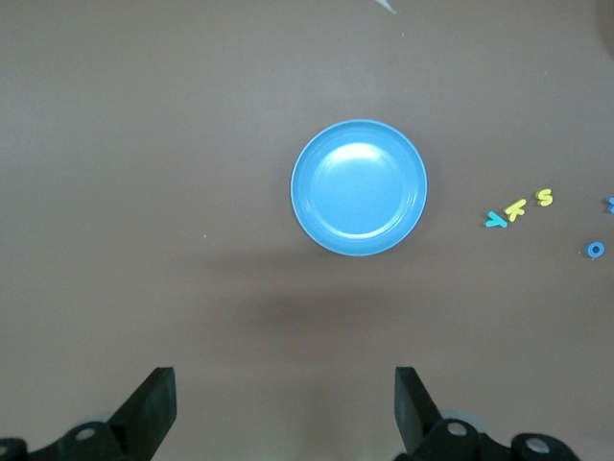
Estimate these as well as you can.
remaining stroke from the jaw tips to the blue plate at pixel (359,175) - 0.40 metres.
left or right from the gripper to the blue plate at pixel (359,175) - Right.
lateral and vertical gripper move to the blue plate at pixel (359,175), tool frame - Right: 0.08 metres, up: 0.12 metres.
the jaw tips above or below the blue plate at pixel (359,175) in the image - Below.
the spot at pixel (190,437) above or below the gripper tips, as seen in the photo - Below.
